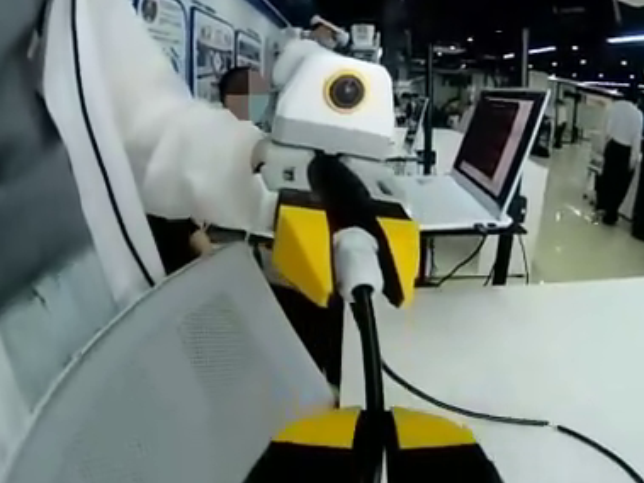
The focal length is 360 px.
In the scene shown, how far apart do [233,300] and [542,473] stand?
14.63 inches

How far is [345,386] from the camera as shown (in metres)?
0.441

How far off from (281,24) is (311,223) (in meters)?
5.072

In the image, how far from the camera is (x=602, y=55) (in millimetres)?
3705

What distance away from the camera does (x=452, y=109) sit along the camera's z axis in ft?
14.574

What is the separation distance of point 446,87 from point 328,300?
518.9 centimetres

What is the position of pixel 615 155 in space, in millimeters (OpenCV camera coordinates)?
(3050, -956, 2759)

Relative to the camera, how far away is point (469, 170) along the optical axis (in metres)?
0.734

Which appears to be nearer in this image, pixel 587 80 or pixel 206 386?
pixel 206 386

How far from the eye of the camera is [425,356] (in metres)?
0.483

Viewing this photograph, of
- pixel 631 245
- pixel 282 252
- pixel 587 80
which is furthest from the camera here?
pixel 587 80

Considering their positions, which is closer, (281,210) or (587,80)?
(281,210)

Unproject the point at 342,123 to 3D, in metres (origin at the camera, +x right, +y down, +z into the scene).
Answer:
(0.011, -0.074, 0.215)

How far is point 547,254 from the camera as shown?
2.341 metres

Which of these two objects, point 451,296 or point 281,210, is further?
point 451,296

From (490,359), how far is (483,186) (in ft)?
1.138

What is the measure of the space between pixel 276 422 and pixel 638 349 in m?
0.572

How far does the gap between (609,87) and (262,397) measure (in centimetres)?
624.2

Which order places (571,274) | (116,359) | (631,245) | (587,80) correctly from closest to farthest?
1. (116,359)
2. (571,274)
3. (631,245)
4. (587,80)

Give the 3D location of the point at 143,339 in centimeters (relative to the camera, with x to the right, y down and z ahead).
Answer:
(-13.1, 6.8, 22.9)

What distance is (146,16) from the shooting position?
5.286 feet

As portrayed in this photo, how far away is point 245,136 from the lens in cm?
30.5

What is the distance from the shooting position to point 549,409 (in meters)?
0.349
